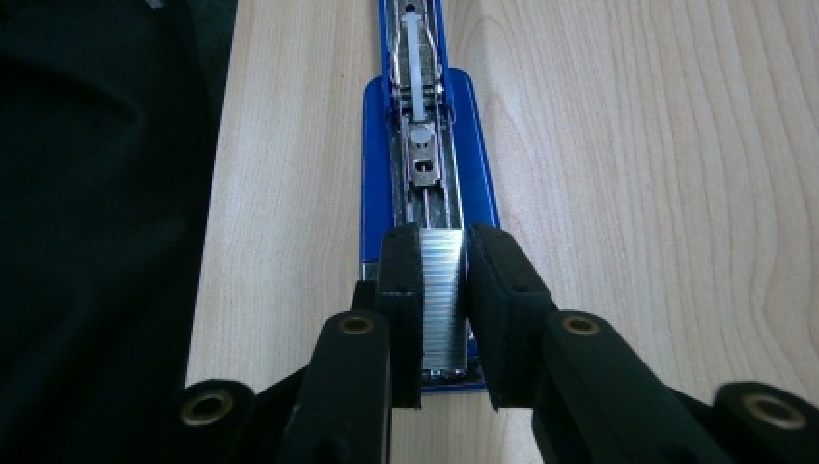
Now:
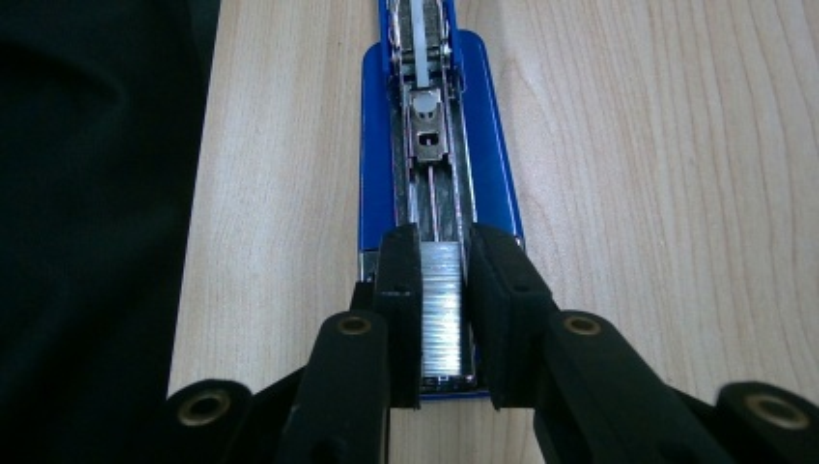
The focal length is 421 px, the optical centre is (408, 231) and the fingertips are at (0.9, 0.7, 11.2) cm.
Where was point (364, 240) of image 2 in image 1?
[365, 252]
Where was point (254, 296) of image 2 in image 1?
[264, 302]
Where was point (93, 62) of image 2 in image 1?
[112, 85]
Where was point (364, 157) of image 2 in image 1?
[365, 178]
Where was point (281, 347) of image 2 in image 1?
[289, 347]
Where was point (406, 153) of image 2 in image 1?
[404, 178]
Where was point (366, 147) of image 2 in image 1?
[367, 170]
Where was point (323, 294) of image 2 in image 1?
[328, 300]
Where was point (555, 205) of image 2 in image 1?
[532, 223]
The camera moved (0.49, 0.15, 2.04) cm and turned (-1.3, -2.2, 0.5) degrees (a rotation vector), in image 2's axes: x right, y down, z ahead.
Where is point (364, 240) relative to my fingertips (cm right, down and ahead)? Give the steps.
Match in image 1: (365, 252)
Lens distortion: small
With the camera's turn undone = (365, 252) rotated by (1.3, 2.2, -0.5) degrees = (381, 243)
Shift in x = 381 - 364 = 17 px
Pixels from centre = 381 - 408 = -27 px
Depth = (focal length * move right - pixels from centre * move ahead) / shift = (421 * 0.49 - (-27) * 2.04) / 17 = (206.29 - (-55.08)) / 17 = 261.37 / 17 = 15.4 cm
Right of the camera = (x - centre x) * depth / focal length = (364 - 408) * 15.4 / 421 = -1.6 cm
Down from the camera = (y - centre y) * depth / focal length = (240 - 231) * 15.4 / 421 = 0.3 cm
From the fingertips = (right, down, depth) - fingertips = (-1.6, 0.3, 15.4) - (0.9, 0.7, 11.2) = (-2.5, -0.4, 4.2) cm
Between the fingers? no
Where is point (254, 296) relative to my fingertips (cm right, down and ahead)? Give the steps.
Match in image 1: (264, 302)
Lens distortion: small
With the camera's turn undone = (264, 302) rotated by (1.3, 2.2, -0.5) degrees = (283, 293)
Shift in x = 283 - 254 = 29 px
Pixels from centre = 283 - 408 = -125 px
Depth = (focal length * move right - pixels from centre * move ahead) / shift = (421 * 0.49 - (-125) * 2.04) / 29 = (206.29 - (-255)) / 29 = 461.29 / 29 = 15.9 cm
Right of the camera = (x - centre x) * depth / focal length = (254 - 408) * 15.9 / 421 = -5.8 cm
Down from the camera = (y - centre y) * depth / focal length = (296 - 231) * 15.9 / 421 = 2.5 cm
From the fingertips = (right, down, depth) - fingertips = (-5.8, 2.5, 15.9) - (0.9, 0.7, 11.2) = (-6.7, 1.8, 4.7) cm
Between the fingers? no
